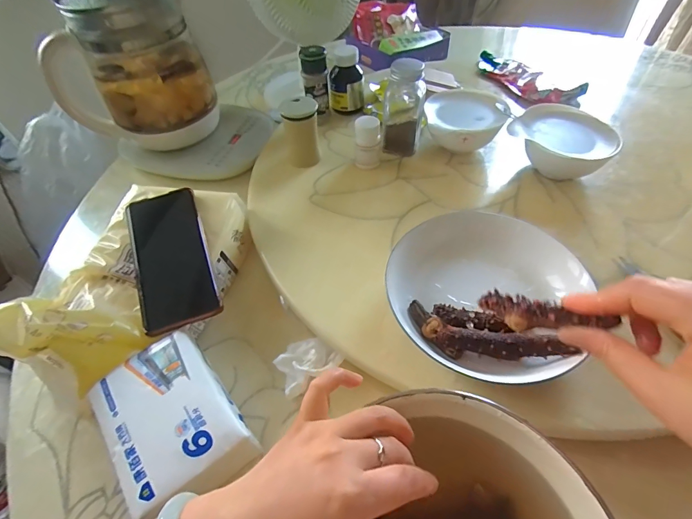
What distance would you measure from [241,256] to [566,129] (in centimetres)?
43.4

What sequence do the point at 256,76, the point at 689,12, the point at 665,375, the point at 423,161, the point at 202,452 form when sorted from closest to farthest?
the point at 665,375, the point at 202,452, the point at 423,161, the point at 256,76, the point at 689,12

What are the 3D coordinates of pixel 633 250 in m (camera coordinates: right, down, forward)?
(0.315, -0.010, 0.404)

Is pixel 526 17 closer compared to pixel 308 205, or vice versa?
pixel 308 205

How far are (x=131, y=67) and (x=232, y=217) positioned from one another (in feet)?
0.963

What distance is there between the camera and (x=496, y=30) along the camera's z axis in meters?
1.260

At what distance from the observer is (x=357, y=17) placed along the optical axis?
0.770 meters

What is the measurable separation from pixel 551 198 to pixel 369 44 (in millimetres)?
524

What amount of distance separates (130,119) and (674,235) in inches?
28.05

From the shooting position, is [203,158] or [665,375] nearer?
[665,375]

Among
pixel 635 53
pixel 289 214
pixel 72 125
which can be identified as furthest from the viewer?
pixel 635 53

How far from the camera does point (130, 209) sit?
0.413 m

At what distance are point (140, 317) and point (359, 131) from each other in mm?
331

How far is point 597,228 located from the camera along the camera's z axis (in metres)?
0.426

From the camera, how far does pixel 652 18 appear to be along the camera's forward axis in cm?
121.0

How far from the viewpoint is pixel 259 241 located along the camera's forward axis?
437 mm

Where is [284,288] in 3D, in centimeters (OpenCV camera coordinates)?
(-6.7, 3.1, 39.8)

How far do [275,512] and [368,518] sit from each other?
50 millimetres

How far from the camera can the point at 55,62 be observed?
1.572 feet

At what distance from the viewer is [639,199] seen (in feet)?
1.484

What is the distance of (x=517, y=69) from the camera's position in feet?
2.179

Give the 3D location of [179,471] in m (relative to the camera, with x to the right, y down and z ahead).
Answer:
(-0.125, 0.159, 0.277)

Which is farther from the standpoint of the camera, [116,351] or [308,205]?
[308,205]
